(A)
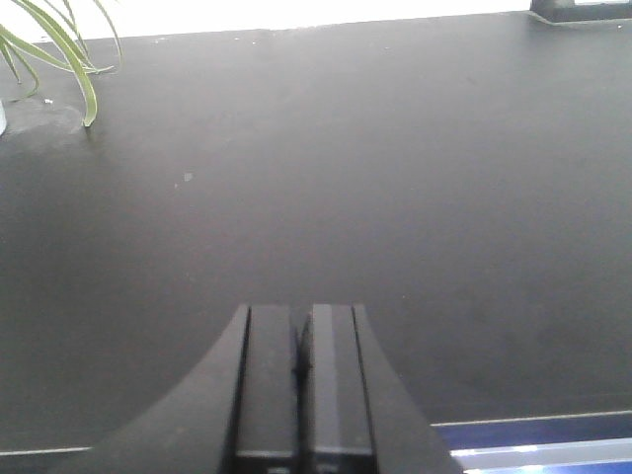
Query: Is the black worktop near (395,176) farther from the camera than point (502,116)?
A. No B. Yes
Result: A. No
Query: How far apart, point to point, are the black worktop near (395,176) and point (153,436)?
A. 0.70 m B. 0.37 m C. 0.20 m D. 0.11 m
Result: B. 0.37 m
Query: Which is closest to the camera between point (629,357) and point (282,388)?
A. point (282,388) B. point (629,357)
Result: A. point (282,388)
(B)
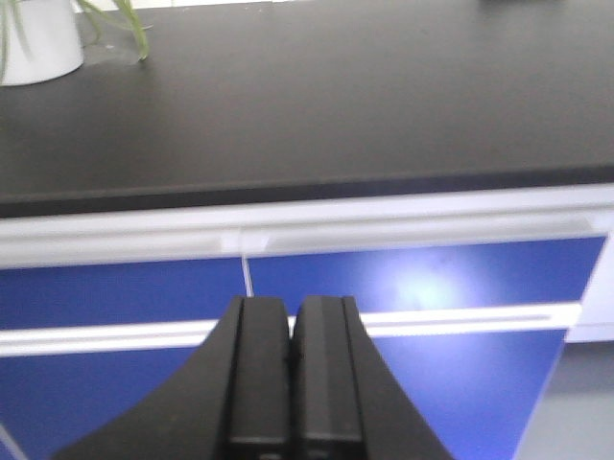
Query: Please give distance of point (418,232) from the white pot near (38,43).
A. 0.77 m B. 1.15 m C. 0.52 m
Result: C. 0.52 m
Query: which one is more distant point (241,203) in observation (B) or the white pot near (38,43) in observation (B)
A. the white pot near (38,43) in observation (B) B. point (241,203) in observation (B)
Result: A. the white pot near (38,43) in observation (B)
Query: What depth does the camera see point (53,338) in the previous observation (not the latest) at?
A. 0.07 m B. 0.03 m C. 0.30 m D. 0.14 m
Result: C. 0.30 m
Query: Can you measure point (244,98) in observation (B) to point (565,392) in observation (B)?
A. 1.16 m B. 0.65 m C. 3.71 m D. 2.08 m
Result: A. 1.16 m
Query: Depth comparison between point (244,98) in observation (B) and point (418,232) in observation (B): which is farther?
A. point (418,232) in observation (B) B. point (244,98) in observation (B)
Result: B. point (244,98) in observation (B)
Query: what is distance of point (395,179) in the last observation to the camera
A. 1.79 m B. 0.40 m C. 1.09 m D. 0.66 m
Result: B. 0.40 m
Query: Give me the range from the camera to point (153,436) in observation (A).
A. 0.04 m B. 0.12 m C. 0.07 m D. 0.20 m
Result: C. 0.07 m
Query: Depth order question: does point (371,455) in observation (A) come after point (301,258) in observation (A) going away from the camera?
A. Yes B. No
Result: B. No
